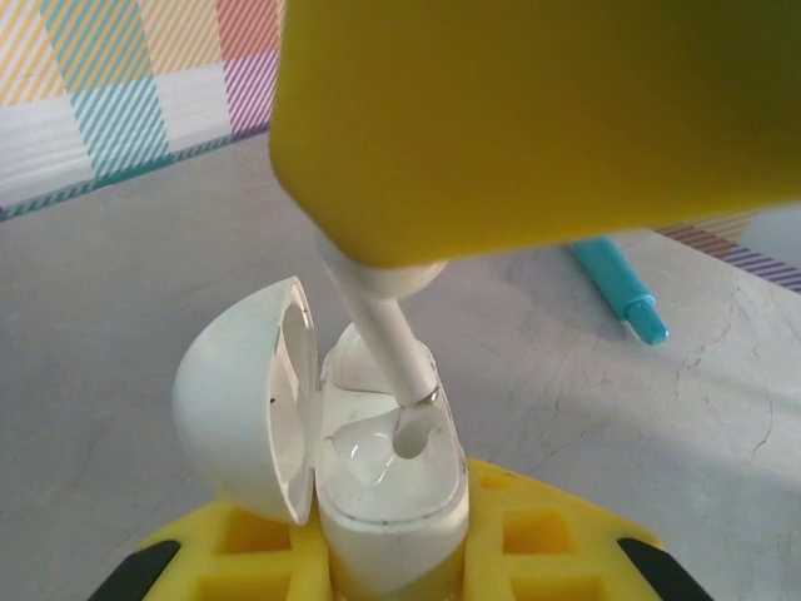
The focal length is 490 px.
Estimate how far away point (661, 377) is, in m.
0.38
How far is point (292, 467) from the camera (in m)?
0.06
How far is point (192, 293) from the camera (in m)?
0.39
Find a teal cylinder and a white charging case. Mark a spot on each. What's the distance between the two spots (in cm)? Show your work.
Teal cylinder: pixel (613, 282), depth ≈ 42.8 cm
White charging case: pixel (391, 501), depth ≈ 5.9 cm
Difference in the image plane ≈ 19.7 cm
Depth difference = 42.8 − 5.9 = 36.9 cm
Total distance = √(difference in the image plane² + depth difference²) = √(19.7² + 36.9²) = 41.8 cm
